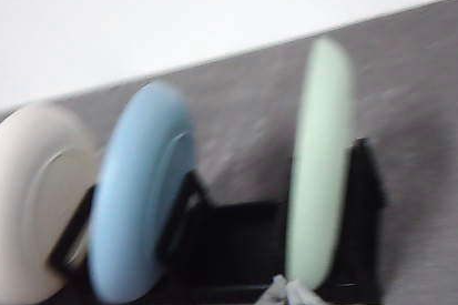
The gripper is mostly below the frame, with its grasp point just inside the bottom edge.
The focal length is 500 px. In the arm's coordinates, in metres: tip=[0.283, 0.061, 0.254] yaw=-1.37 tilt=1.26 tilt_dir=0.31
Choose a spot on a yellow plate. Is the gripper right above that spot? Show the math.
Yellow plate: at (24, 205)
Where the gripper would land: below the picture
Error right in the picture: about -0.271 m
Error up in the picture: about 0.243 m
Picture right, in the arm's axes = (cos(yaw), sin(yaw)) = (cos(-1.37), sin(-1.37)) = (0.199, -0.980)
Picture up, in the arm's axes = (-sin(yaw), cos(yaw)) = (0.980, 0.199)
Move = error right * picture right + error up * picture up = -0.271 * (0.199, -0.980) + 0.243 * (0.980, 0.199) = (0.184, 0.314) m
New position = tip + move = (0.283, 0.061) + (0.184, 0.314) = (0.467, 0.375) m
Length of the move = sqrt(0.184^2 + 0.314^2) = 0.364 m
Lined up (within 0.02 m)? 0.364 >= 0.02, so no
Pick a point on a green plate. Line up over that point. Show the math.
Green plate: at (317, 155)
Where the gripper would land: below the picture
Error right in the picture: about -0.002 m
Error up in the picture: about 0.160 m
Picture right, in the arm's axes = (cos(yaw), sin(yaw)) = (cos(-1.37), sin(-1.37)) = (0.199, -0.980)
Picture up, in the arm's axes = (-sin(yaw), cos(yaw)) = (0.980, 0.199)
Move = error right * picture right + error up * picture up = -0.002 * (0.199, -0.980) + 0.160 * (0.980, 0.199) = (0.156, 0.034) m
New position = tip + move = (0.283, 0.061) + (0.156, 0.034) = (0.439, 0.095) m
Length of the move = sqrt(0.156^2 + 0.034^2) = 0.160 m
Lined up before the move (within 0.02 m)? 0.160 >= 0.02, so no
